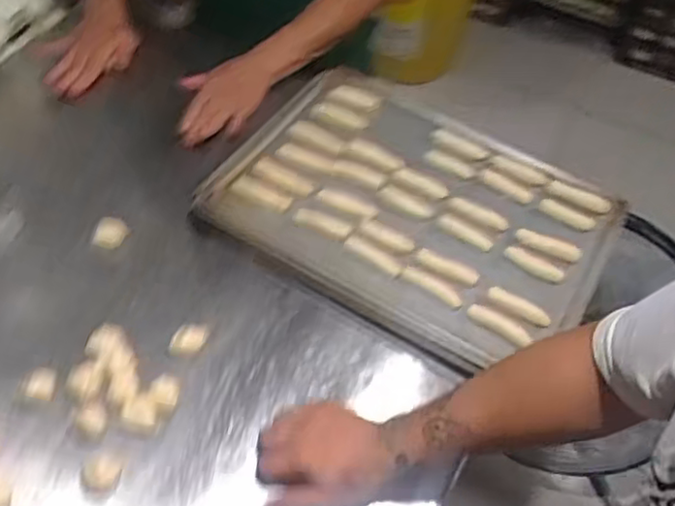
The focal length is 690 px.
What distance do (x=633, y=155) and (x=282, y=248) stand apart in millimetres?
1335

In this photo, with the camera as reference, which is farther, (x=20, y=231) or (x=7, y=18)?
(x=7, y=18)

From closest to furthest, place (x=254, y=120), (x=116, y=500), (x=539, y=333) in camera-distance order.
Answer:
1. (x=116, y=500)
2. (x=539, y=333)
3. (x=254, y=120)

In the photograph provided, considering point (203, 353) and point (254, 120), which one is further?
point (254, 120)

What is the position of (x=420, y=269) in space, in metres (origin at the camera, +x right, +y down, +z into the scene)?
(0.097, 0.020, 0.807)

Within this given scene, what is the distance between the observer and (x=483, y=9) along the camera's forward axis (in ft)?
7.317

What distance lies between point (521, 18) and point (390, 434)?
5.668ft

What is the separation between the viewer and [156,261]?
85.2 cm

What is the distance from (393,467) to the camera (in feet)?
2.158

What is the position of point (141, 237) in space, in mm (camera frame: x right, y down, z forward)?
(-240, -18, 846)

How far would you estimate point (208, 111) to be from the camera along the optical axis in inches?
38.25

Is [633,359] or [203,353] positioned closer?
[633,359]

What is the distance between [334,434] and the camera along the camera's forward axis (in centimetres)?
67.8

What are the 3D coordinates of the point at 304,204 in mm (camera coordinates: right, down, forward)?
(-41, -60, 851)

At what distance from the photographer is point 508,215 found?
2.865 ft

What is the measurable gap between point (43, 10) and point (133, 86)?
0.198 metres

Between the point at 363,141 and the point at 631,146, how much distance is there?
118.6cm

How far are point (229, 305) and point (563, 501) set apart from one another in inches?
42.07

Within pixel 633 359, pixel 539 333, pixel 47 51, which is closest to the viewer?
pixel 633 359

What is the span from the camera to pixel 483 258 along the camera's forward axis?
829mm

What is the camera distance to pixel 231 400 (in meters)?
0.757

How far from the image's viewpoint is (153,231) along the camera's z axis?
0.845 meters

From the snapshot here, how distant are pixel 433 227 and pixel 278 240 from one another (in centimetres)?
19.2
